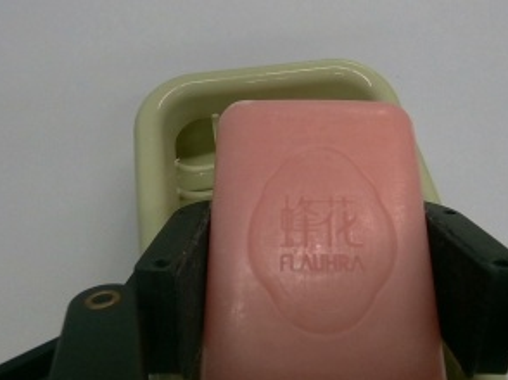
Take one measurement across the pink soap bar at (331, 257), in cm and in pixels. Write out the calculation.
True span ≈ 4.5 cm
Edges: (209, 257), (427, 257)
Span in the image = 427 − 209 = 218 px
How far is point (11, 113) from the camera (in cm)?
14.8
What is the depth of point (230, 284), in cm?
7.2
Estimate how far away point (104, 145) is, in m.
0.145
